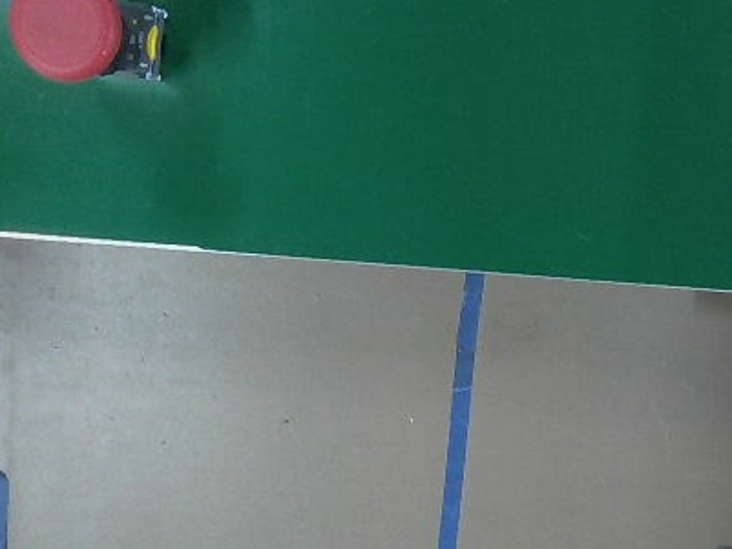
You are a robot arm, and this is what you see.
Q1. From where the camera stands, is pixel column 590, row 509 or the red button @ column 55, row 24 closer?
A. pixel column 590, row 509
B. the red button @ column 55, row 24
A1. B. the red button @ column 55, row 24

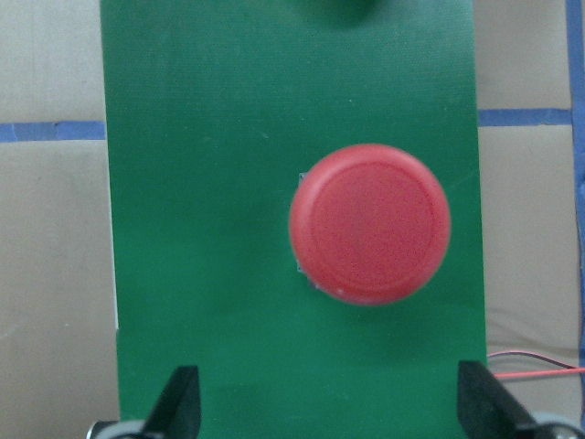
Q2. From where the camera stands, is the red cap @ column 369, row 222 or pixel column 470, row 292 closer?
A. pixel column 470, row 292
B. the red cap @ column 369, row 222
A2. B. the red cap @ column 369, row 222

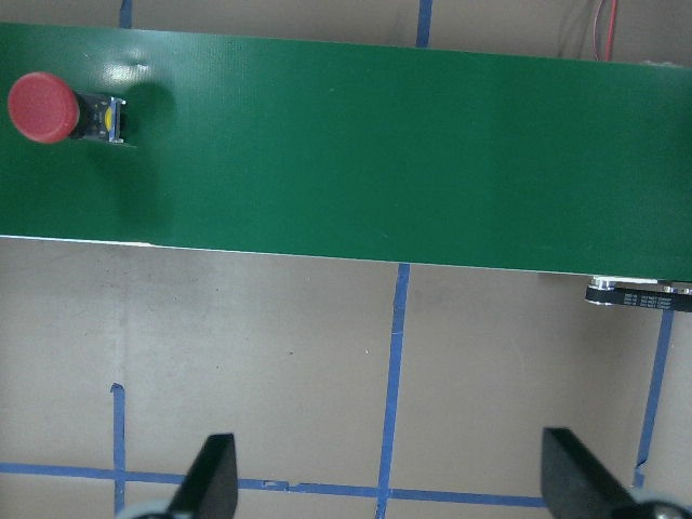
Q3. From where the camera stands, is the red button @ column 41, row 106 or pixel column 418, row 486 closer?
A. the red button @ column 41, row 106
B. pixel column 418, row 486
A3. A. the red button @ column 41, row 106

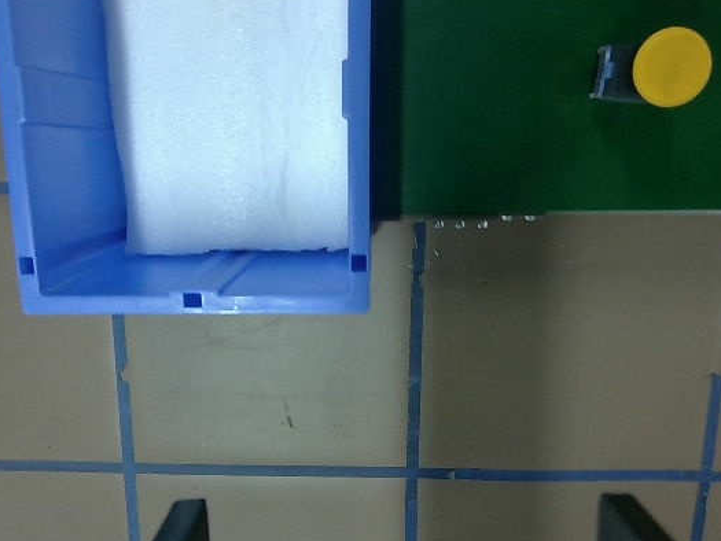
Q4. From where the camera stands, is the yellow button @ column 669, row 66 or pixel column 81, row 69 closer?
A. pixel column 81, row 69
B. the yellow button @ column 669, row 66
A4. B. the yellow button @ column 669, row 66

